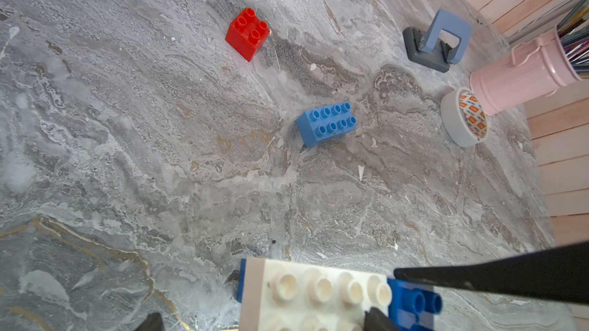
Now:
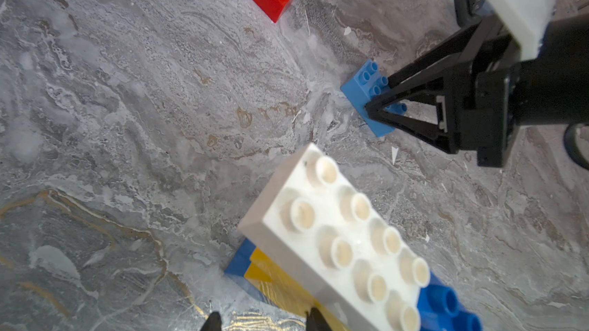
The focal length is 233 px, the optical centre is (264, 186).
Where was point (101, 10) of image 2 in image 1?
[92, 55]
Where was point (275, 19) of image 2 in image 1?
[249, 59]
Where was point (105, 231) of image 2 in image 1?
[93, 253]
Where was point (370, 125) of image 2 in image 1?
[337, 146]
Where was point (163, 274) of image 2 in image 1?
[150, 292]
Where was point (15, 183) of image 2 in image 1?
[8, 212]
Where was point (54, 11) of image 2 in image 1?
[49, 57]
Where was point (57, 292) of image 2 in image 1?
[46, 315]
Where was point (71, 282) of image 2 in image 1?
[60, 305]
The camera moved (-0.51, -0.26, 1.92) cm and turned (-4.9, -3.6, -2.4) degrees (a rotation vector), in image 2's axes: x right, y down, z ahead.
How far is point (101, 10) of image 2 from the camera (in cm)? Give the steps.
Match in image 1: (92, 55)
Lens distortion: small, but non-square pixels can throw off triangulation
Estimated depth ≈ 16.2 cm
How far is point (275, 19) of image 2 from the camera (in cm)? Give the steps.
Match in image 1: (249, 59)
Lens distortion: small, but non-square pixels can throw off triangulation
Estimated depth ≈ 21.1 cm
